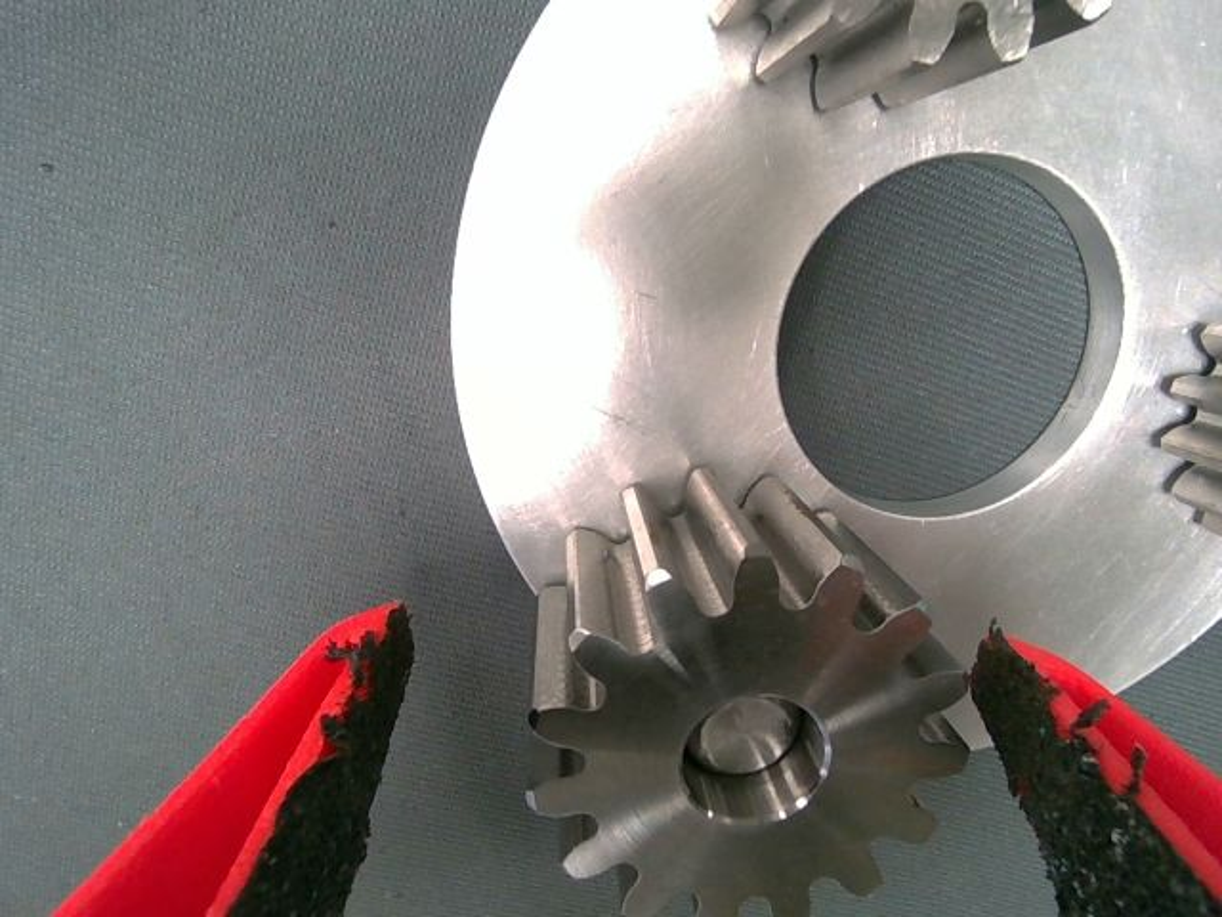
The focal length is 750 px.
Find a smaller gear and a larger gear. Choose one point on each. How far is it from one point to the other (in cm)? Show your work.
Smaller gear: pixel (1194, 440), depth ≈ 10.8 cm
Larger gear: pixel (739, 705), depth ≈ 8.8 cm
Difference in the image plane ≈ 7.7 cm
Depth difference = 10.8 − 8.8 = 2.0 cm
Distance = √(difference in the image plane² + depth difference²) = √(7.7² + 2.0²) = 8.0 cm
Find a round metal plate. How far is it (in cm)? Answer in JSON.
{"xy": [652, 199], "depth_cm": 9.5}
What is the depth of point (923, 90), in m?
0.085
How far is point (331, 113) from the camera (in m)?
0.096
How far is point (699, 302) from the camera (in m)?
0.100
